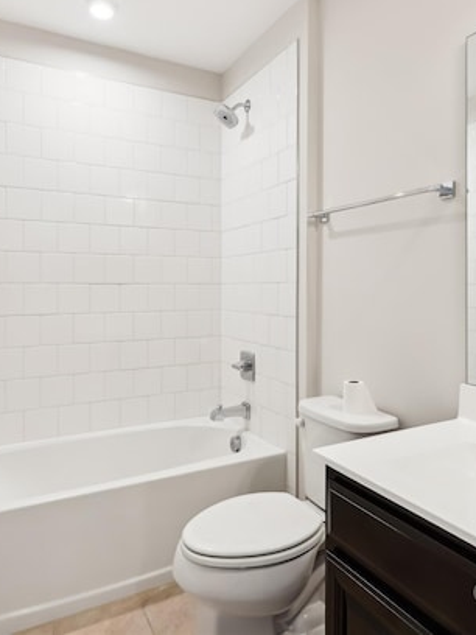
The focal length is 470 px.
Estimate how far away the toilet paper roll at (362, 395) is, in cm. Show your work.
Edge pixels: (342, 401), (374, 401)
Actual size ~ 11.5 cm
Apparent size = 374 - 342 = 32 px
Depth = focal length * actual size / apparent size = 470 * 11.5 / 32 = 168.9 cm
